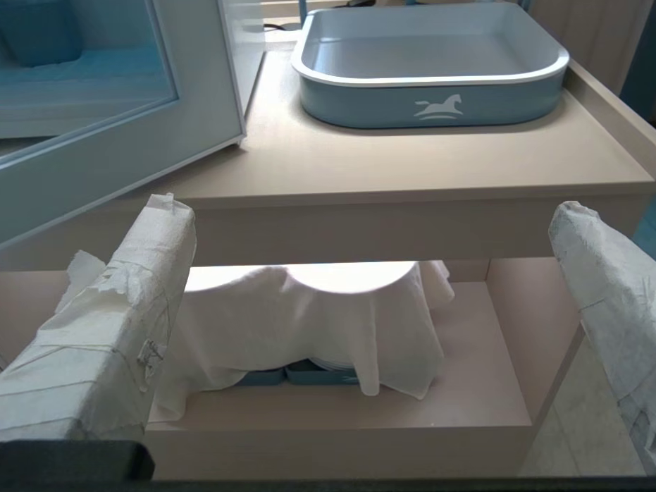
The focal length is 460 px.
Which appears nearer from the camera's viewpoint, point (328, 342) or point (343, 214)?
point (343, 214)

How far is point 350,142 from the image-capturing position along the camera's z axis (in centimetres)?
52.4

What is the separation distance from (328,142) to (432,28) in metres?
0.391

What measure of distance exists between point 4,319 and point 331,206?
542mm

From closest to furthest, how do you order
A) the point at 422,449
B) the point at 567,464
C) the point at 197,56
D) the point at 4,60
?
the point at 197,56 → the point at 4,60 → the point at 422,449 → the point at 567,464

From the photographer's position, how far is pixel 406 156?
0.496 metres

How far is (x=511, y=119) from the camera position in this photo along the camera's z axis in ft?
1.746

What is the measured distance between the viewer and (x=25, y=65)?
0.615 m

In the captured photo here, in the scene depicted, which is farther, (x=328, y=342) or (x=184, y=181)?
(x=328, y=342)

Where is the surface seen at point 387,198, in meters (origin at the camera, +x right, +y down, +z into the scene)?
(0.058, -0.047, 0.454)

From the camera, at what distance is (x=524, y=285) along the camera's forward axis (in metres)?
0.780

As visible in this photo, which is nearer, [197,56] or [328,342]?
[197,56]

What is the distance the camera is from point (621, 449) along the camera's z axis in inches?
43.36

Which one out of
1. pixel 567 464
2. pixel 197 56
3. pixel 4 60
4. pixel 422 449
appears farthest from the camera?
pixel 567 464

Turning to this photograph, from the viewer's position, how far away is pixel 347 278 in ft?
2.300

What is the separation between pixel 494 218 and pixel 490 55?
0.367m

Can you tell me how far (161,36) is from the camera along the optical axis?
418mm

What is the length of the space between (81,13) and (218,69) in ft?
1.004

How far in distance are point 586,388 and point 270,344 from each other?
0.938 metres

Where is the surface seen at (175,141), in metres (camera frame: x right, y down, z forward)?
(-0.156, -0.107, 0.473)

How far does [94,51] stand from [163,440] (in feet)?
2.128

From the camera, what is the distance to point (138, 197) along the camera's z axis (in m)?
0.463

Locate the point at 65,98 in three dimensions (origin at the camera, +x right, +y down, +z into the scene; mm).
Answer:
(-304, -171, 532)
